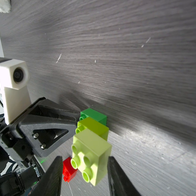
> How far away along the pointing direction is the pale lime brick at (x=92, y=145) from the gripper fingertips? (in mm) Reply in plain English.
The approach-axis offset between the TCP and the pale lime brick at (x=92, y=145) is 8 millimetres.
